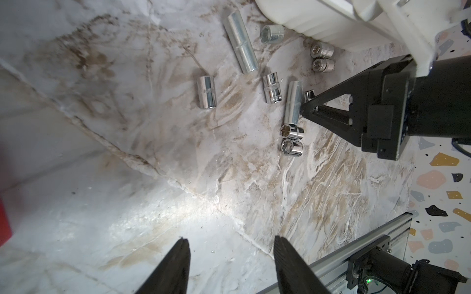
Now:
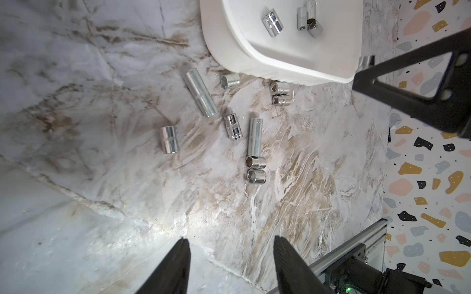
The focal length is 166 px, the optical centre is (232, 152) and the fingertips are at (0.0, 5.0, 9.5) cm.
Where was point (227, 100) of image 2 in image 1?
[266, 58]
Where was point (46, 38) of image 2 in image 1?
out of view
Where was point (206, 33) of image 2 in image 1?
out of view
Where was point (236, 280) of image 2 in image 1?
[263, 257]
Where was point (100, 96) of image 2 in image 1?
[136, 34]
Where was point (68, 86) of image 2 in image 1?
[103, 17]
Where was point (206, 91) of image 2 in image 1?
[248, 40]
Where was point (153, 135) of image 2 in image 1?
[190, 88]
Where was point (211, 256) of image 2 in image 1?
[241, 229]
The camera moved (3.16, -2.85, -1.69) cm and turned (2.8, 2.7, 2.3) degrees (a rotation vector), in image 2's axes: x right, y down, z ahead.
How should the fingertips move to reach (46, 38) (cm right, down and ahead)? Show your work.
Match in image 1: out of view, so can't triangulate
Estimated depth ≈ 12.1 cm
Right of the camera ≈ -13.6 cm
Down from the camera ≈ -7.9 cm
From the fingertips = (right, down, depth) - fingertips = (-13.6, -7.9, 12.1) - (0.0, 5.0, 9.5) = (-13.6, -12.9, 2.6) cm
Is that point where the fingertips would close? no
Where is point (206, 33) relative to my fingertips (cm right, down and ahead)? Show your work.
Match in image 1: out of view, so can't triangulate
Estimated depth ≈ 16.8 cm
Right of the camera ≈ -2.7 cm
Down from the camera ≈ -11.4 cm
From the fingertips = (right, down, depth) - fingertips = (-2.7, -11.4, 16.8) - (0.0, 5.0, 9.5) = (-2.7, -16.4, 7.3) cm
Is that point where the fingertips would close? no
